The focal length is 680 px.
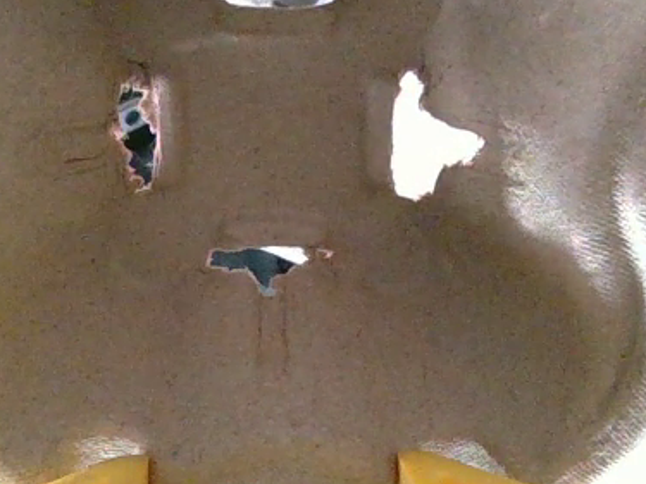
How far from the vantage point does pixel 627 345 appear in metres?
0.092

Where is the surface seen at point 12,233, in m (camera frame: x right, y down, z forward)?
(-0.042, -0.001, 0.088)

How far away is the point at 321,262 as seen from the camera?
115 mm

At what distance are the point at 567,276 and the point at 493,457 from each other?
2.7cm

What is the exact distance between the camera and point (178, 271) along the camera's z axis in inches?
4.25

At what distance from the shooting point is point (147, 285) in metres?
0.105

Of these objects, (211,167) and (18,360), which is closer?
(18,360)

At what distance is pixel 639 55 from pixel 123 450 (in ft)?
0.274

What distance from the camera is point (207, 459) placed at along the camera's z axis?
0.290ft

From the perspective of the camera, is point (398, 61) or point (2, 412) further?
point (398, 61)

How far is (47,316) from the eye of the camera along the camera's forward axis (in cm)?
9.3

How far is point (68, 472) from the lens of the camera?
8.7 centimetres

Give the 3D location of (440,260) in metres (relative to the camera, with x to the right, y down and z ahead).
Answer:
(0.019, 0.003, 0.111)

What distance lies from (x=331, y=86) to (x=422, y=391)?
2.00 inches

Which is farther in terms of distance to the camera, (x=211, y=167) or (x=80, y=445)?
(x=211, y=167)

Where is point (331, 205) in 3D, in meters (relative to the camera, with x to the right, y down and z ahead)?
(0.001, -0.006, 0.115)

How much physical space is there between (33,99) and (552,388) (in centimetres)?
8.2

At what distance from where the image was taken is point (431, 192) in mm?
113

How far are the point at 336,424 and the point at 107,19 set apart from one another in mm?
68

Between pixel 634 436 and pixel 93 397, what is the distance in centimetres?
7.3

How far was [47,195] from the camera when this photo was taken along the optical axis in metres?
0.092
